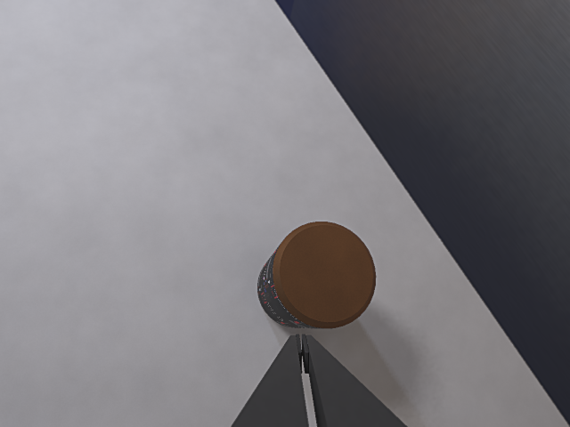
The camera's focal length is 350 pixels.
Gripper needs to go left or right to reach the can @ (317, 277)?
right

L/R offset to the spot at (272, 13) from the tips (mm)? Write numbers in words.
left by seventeen millimetres

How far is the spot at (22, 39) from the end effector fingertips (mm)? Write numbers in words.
four hundred twenty-seven millimetres

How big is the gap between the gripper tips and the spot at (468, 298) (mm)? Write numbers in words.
two hundred eighty millimetres

